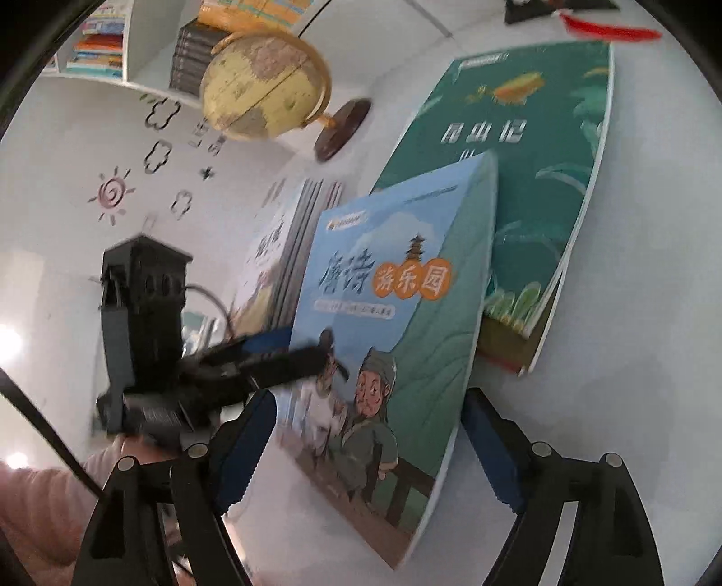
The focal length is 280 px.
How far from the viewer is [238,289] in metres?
0.380

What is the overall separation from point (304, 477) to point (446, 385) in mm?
154

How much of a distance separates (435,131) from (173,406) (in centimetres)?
24.1

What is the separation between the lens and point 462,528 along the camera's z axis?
3.62 inches

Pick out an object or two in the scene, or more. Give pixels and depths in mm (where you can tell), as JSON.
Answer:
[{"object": "blue book", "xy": [388, 325], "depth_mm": 138}, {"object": "white bench", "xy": [631, 360]}, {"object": "green book", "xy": [519, 171], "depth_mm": 106}, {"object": "globe", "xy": [263, 86]}]

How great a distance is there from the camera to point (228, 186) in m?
1.475

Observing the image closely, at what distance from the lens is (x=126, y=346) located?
111 mm

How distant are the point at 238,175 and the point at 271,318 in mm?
1725

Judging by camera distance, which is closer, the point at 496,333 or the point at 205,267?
the point at 496,333

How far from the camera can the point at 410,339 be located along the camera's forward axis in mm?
126

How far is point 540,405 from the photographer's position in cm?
8.7

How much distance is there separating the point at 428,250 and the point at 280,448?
0.705 ft

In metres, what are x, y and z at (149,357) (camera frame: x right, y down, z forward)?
(-0.128, 0.023, 0.128)

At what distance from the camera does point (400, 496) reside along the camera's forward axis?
10.9 centimetres

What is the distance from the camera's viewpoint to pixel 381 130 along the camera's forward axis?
0.272m

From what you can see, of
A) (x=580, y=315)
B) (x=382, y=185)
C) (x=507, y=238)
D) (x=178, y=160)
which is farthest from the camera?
(x=178, y=160)

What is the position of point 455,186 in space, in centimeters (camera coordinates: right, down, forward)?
(4.5, -6.6, 12.3)

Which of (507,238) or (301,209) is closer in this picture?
(507,238)
